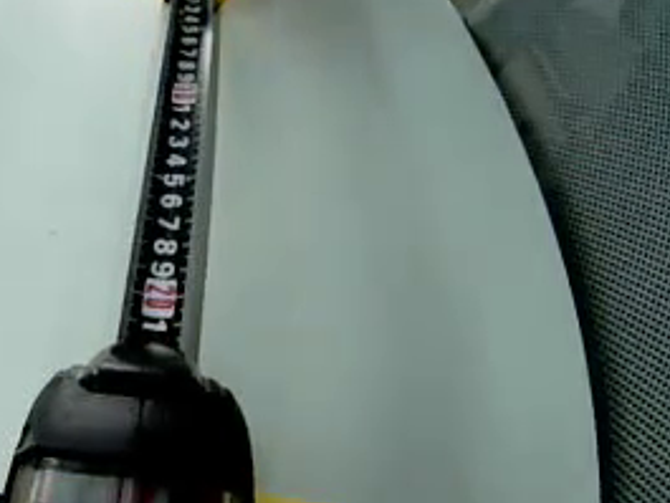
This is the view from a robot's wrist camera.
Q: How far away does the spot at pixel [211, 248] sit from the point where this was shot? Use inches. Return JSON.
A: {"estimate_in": 7.7}
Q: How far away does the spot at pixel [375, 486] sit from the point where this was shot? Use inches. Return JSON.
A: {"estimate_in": 6.6}
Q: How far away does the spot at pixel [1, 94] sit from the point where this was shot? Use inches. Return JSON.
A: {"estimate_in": 8.0}
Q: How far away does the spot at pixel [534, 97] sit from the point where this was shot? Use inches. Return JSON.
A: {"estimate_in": 12.7}
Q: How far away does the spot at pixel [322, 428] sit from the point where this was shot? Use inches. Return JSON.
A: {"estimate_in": 6.8}
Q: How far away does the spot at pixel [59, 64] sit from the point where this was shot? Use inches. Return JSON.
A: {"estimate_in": 8.9}
